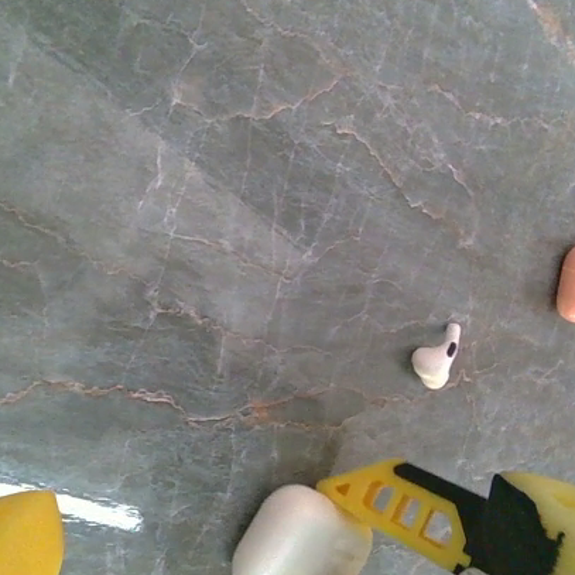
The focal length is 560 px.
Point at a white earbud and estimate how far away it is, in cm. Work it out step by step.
Location: (433, 362)
Edges: (420, 376), (458, 345)
Apparent size = sqrt((458 - 420)^2 + (376 - 345)^2) = 49 px
Actual size: about 2.1 cm
Depth = focal length * actual size / apparent size = 560 * 2.1 / 49 = 24.0 cm
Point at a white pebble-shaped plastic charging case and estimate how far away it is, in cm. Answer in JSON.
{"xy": [301, 555], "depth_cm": 19.4}
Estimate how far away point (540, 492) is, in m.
0.080
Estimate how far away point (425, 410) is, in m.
0.257
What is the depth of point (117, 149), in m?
0.142
